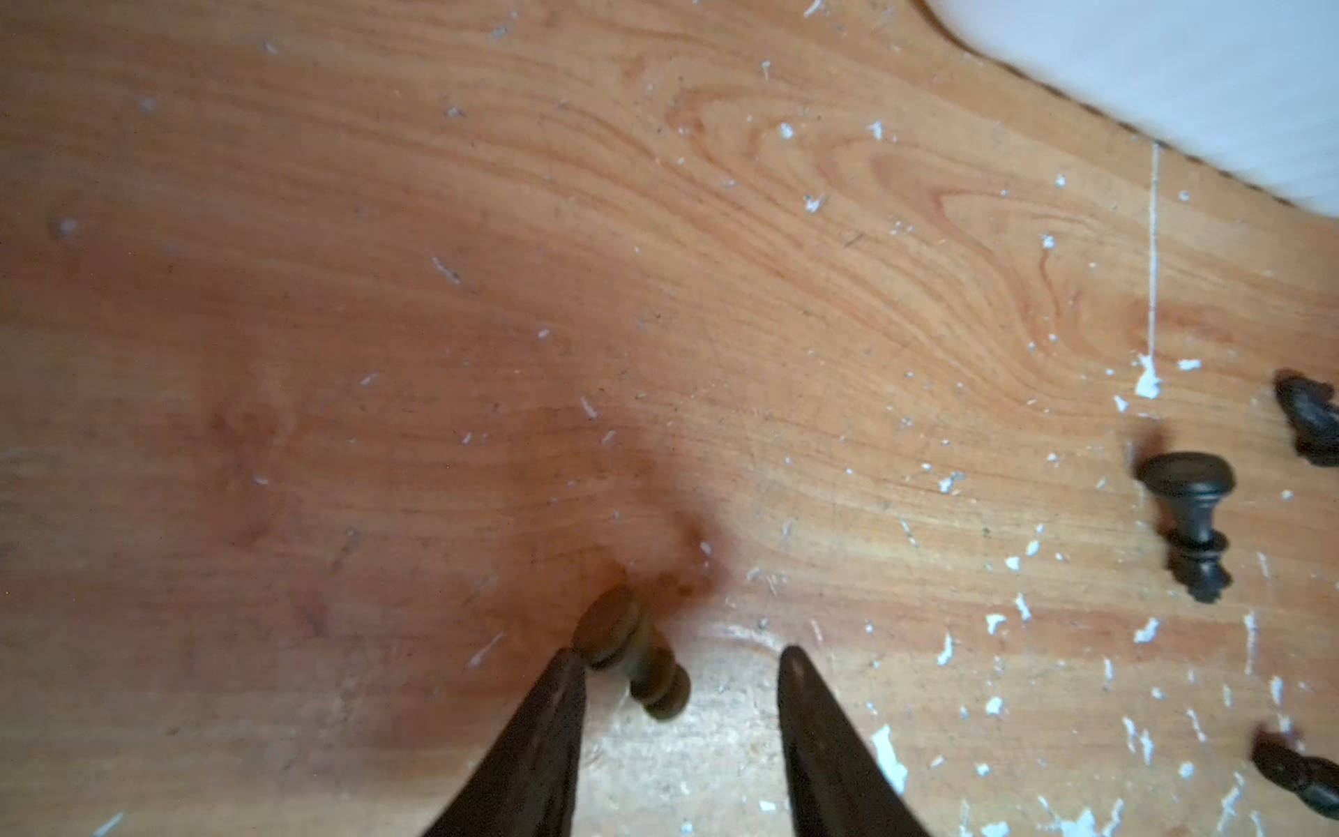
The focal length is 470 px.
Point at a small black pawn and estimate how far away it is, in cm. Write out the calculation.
Position in the image: (1192, 480)
Endpoints: (1176, 452), (1227, 586)
Apparent size = sqrt((1227 - 1176)^2 + (586 - 452)^2) = 143 px
Physical size: about 4.2 cm
Distance from the camera = focal length * physical size / apparent size = 470 * 4.2 / 143 = 13.8 cm
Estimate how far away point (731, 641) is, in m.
0.113
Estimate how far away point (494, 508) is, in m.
0.099
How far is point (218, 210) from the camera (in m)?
0.087
